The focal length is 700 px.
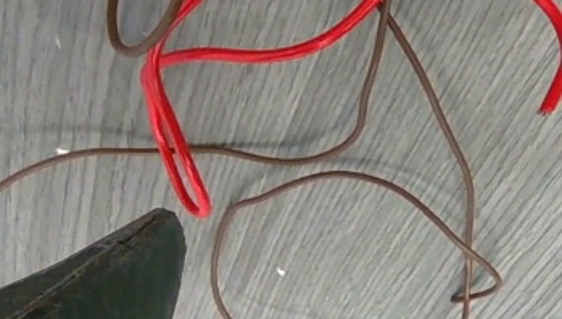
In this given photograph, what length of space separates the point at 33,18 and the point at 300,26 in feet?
0.207

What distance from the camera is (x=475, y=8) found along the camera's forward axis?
0.503 ft

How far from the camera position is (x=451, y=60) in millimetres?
164

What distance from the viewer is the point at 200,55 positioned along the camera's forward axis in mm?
160

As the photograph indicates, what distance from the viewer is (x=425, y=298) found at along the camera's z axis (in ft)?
0.734

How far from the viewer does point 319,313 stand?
236mm

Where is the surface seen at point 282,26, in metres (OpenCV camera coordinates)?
(0.001, -0.031, 0.165)

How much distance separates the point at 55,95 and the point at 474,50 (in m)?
0.107

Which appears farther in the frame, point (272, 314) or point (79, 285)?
point (272, 314)

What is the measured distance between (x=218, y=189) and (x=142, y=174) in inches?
0.83

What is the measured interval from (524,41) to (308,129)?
60 millimetres

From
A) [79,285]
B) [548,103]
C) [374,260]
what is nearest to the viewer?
[79,285]

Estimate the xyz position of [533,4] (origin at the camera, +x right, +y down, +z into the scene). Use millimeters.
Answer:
(57, -35, 150)

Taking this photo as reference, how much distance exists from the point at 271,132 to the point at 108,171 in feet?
0.163

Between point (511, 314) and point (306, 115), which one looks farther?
point (511, 314)

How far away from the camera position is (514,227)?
0.645ft

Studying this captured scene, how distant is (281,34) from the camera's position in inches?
6.57

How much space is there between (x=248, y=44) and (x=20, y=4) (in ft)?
0.174

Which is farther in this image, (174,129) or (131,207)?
(131,207)

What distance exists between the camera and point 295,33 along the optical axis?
16.6 centimetres

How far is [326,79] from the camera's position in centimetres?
17.3

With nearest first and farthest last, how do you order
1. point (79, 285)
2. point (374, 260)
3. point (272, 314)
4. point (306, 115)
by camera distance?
1. point (79, 285)
2. point (306, 115)
3. point (374, 260)
4. point (272, 314)

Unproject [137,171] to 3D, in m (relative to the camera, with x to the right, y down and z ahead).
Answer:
(-0.039, 0.003, 0.205)
